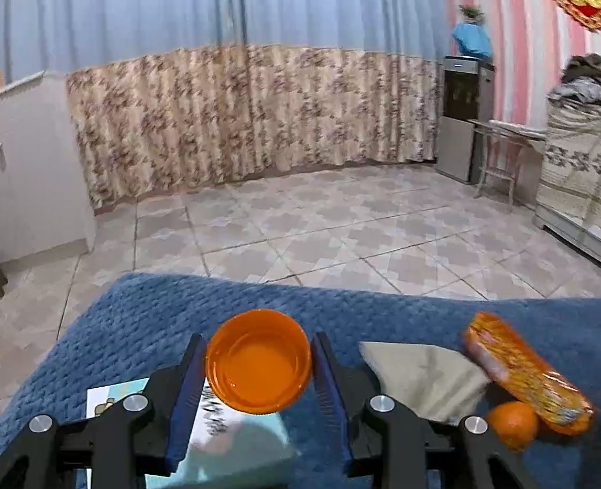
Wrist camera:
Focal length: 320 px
Query: Find a beige cloth and give the pixel.
Result: column 425, row 381
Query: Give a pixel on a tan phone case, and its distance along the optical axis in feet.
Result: I can't spot any tan phone case.
Query: Find an orange snack packet. Give the pixel, then the depth in feet.
Result: column 525, row 370, 0.6 feet
Query: Along the viewing direction, how far away is the orange plastic bowl? Answer in a sentence.
Result: Judging by eye, the orange plastic bowl is 0.3 feet from the camera.
Query: Tell me how far it is between the blue blanket at pixel column 132, row 328 and the spot at pixel column 237, row 80. Answer in a sentence.
Result: The spot at pixel column 237, row 80 lies at a distance from the blue blanket at pixel column 132, row 328 of about 6.6 feet.
